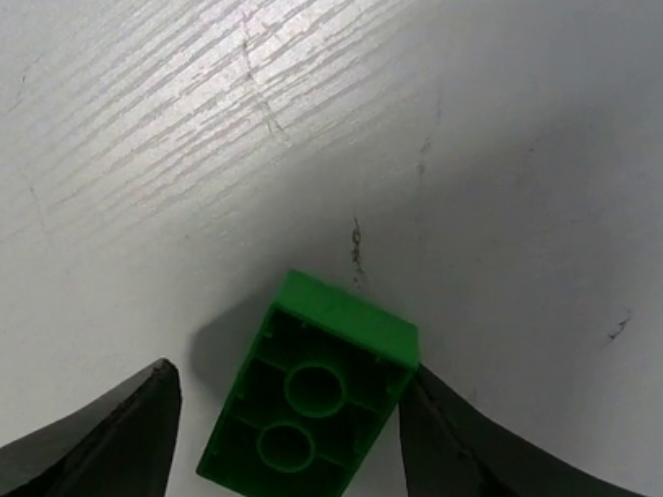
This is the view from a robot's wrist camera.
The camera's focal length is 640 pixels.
- what depth is the spot at pixel (114, 146) at
Answer in cm. Digits only.
= 14
- what depth is the spot at pixel (527, 211) at
Answer in cm. Digits only.
= 14
- what depth is the spot at pixel (280, 176) at
Answer in cm. Digits only.
= 14
- what depth is the spot at pixel (493, 69) at
Answer in cm. Digits only.
= 13
- what depth is the spot at pixel (462, 172) at
Answer in cm. Digits only.
= 14
- what depth is the spot at pixel (125, 18) at
Answer in cm. Digits only.
= 13
